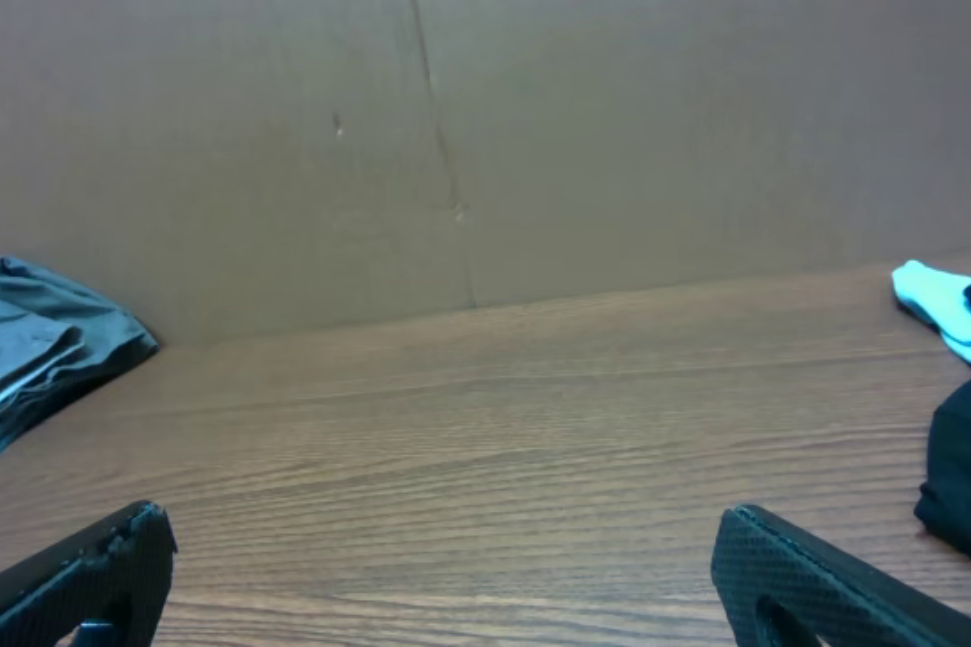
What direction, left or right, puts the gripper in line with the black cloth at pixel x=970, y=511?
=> right
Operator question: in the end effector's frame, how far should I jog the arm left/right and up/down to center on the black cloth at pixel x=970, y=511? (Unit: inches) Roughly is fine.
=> 10 to the right / 5 down
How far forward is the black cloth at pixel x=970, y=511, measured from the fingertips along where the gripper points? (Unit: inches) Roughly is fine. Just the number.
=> 6
